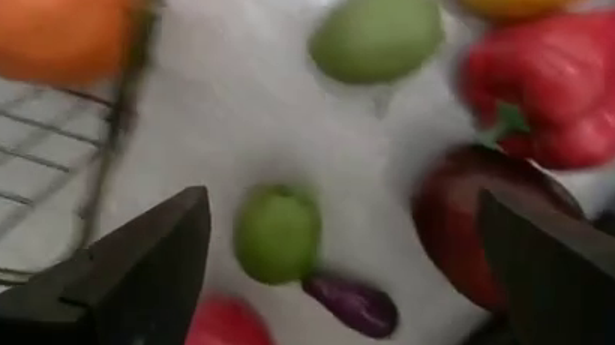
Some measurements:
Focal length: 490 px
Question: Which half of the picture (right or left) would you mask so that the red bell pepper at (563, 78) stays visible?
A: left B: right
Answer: A: left

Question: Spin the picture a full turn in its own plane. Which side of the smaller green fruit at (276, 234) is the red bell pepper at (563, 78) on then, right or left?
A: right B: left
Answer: A: right

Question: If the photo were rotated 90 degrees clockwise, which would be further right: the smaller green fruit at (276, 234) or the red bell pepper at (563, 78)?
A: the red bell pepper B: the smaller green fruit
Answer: A: the red bell pepper

